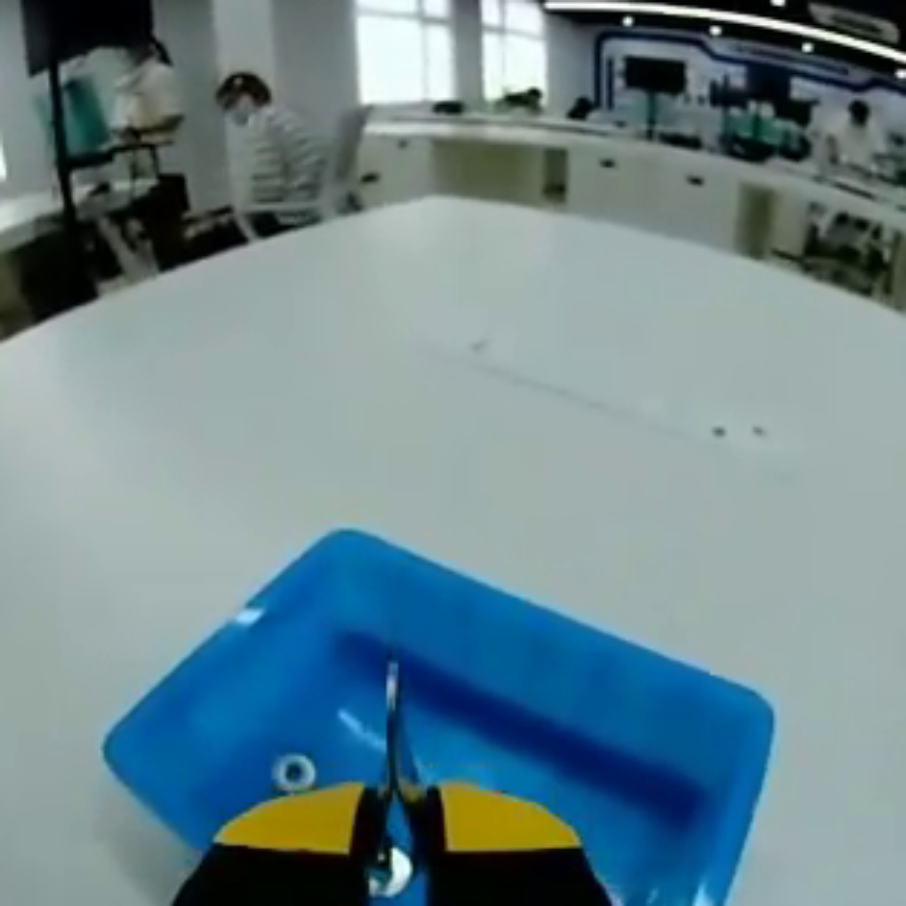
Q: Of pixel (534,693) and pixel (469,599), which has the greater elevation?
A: Pixel (469,599) is higher.
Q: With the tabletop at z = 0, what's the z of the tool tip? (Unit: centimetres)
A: The tips are 7.5 centimetres up.
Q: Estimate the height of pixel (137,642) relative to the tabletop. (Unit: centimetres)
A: It's 0.0 centimetres up.
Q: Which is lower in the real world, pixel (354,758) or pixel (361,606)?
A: Pixel (354,758) is lower.
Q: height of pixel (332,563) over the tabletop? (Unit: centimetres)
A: It's 4.8 centimetres up.
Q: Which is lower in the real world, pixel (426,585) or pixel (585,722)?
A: It's pixel (585,722).
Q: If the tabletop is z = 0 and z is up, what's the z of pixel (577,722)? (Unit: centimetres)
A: It's 1.5 centimetres up.
